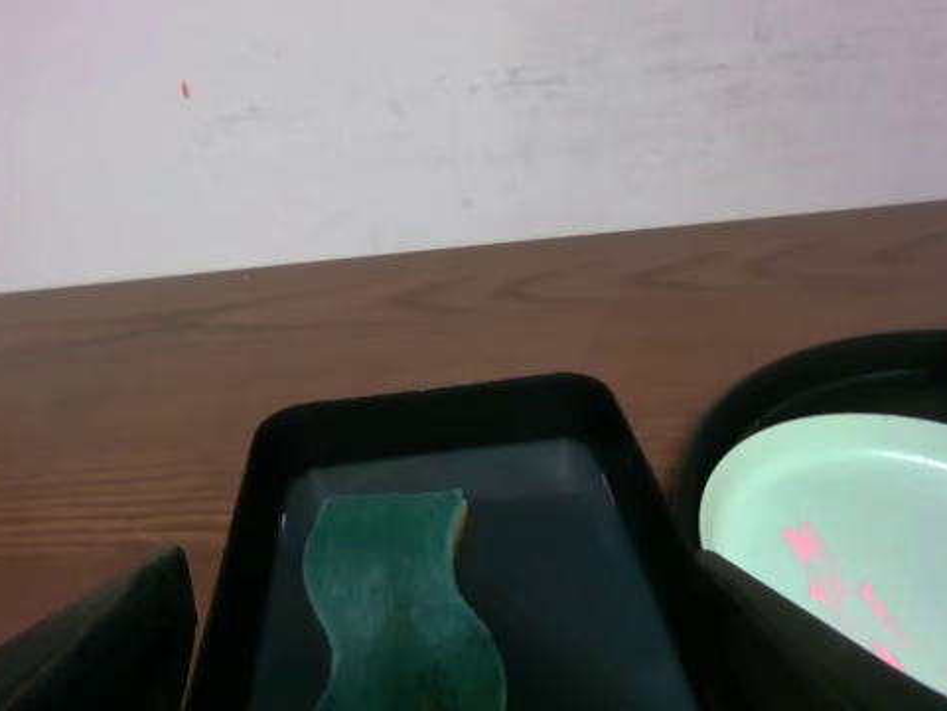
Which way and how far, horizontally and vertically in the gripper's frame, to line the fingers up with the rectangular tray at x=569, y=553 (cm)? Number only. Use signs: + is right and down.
(6.2, 13.9)

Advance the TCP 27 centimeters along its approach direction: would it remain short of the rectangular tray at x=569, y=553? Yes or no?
no

